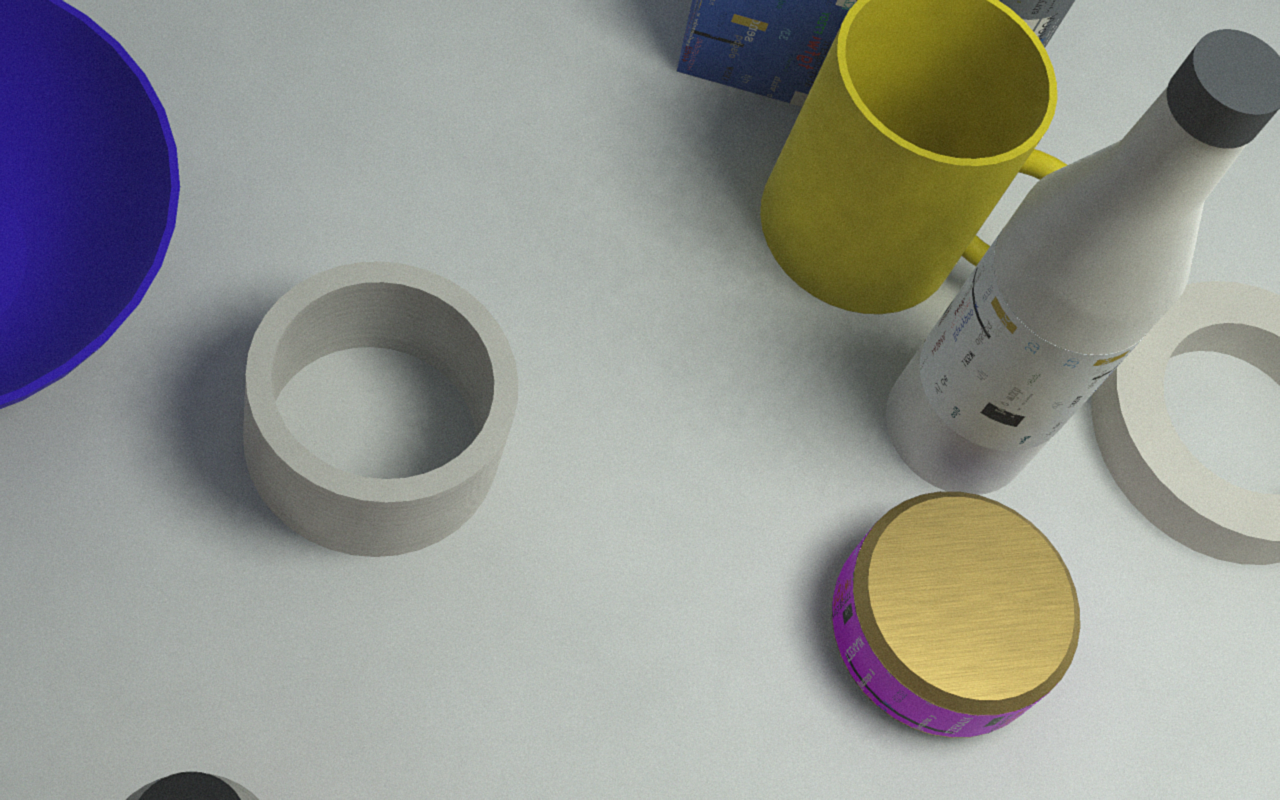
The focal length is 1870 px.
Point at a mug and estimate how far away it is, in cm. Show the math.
Position in the image: (888, 192)
Edge pixels: (805, 101), (1002, 194)
Size in the image = sqrt((1002 - 805)^2 + (194 - 101)^2) = 218 px
Physical size: about 8.1 cm
Depth = focal length * physical size / size in the image = 1870 * 8.1 / 218 = 69.5 cm
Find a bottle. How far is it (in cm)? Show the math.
Position in the image: (1078, 276)
Edge pixels: (1024, 198), (1159, 319)
Size in the image = sqrt((1159 - 1024)^2 + (319 - 198)^2) = 181 px
Physical size: about 5.9 cm
Depth = focal length * physical size / size in the image = 1870 * 5.9 / 181 = 61.0 cm
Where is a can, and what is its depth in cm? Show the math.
Position in the image: (955, 614)
Edge pixels: (870, 530), (1039, 699)
Size in the image = sqrt((1039 - 870)^2 + (699 - 530)^2) = 239 px
Physical size: about 8.3 cm
Depth = focal length * physical size / size in the image = 1870 * 8.3 / 239 = 64.9 cm
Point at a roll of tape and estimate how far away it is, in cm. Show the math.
Position in the image: (399, 324)
Edge pixels: (329, 548), (418, 268)
Size in the image = sqrt((418 - 329)^2 + (548 - 268)^2) = 294 px
Physical size: about 10.3 cm
Depth = focal length * physical size / size in the image = 1870 * 10.3 / 294 = 65.5 cm
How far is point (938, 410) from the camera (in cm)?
68.6
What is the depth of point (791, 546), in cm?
69.6
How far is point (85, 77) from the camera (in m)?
0.681
